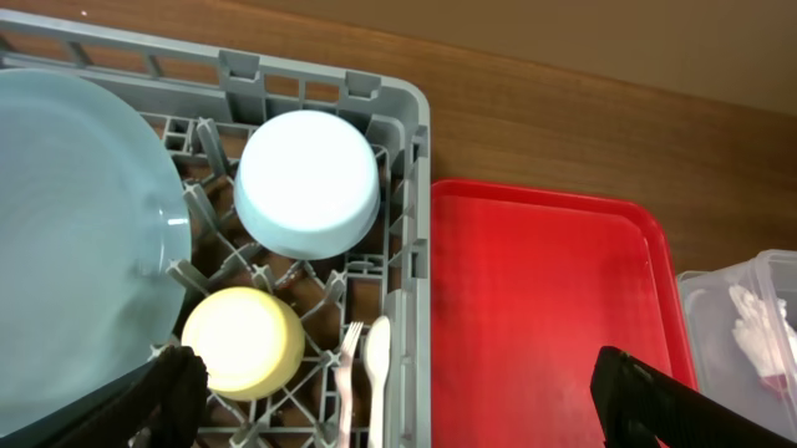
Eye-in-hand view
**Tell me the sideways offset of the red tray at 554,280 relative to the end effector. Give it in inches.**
6.3 right

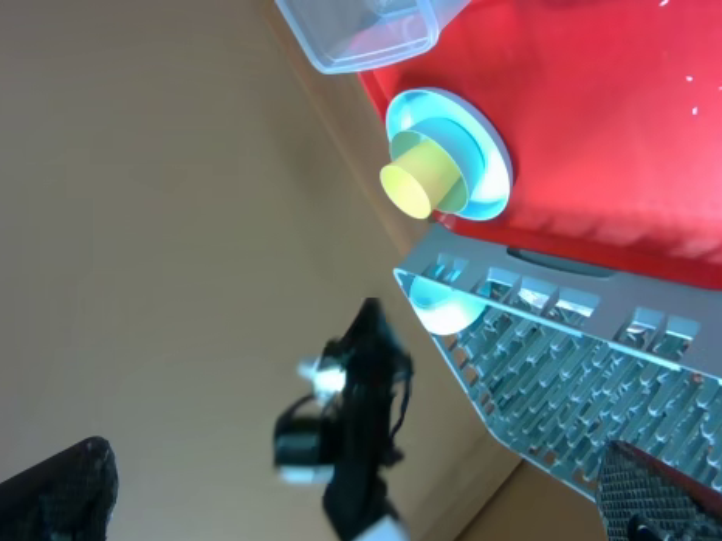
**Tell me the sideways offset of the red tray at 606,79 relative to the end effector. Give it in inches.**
7.8 right

